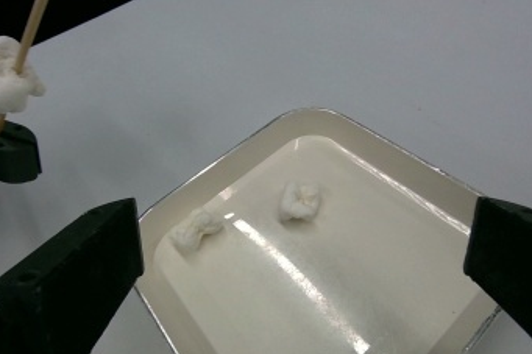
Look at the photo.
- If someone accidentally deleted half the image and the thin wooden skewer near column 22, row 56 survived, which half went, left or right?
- right
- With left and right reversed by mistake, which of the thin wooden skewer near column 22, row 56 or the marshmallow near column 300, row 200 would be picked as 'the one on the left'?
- the marshmallow
